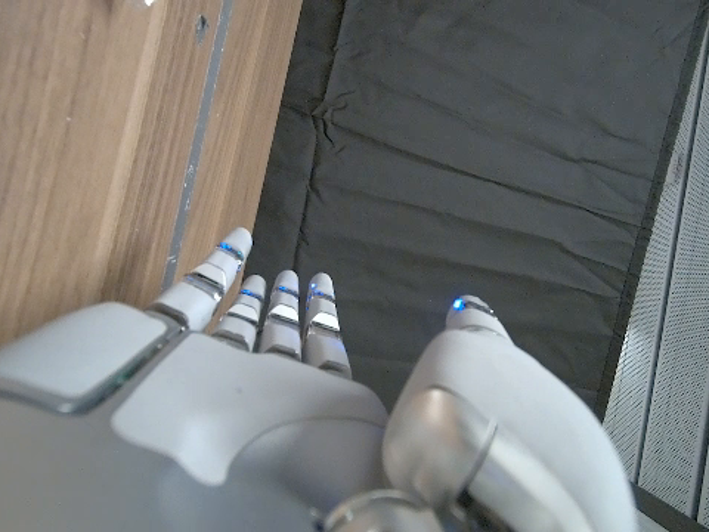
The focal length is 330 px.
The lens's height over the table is 10.4 cm.
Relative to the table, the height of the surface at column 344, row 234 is 14.7 cm.
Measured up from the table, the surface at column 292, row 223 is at 4.8 cm.
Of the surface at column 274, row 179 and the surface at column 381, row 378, the surface at column 381, row 378 is higher.
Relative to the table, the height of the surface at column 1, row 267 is 0.0 cm.
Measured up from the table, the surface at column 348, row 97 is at 10.0 cm.
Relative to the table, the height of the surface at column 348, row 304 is 18.2 cm.
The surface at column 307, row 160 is 5.1 cm above the table.
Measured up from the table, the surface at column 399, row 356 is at 31.0 cm.
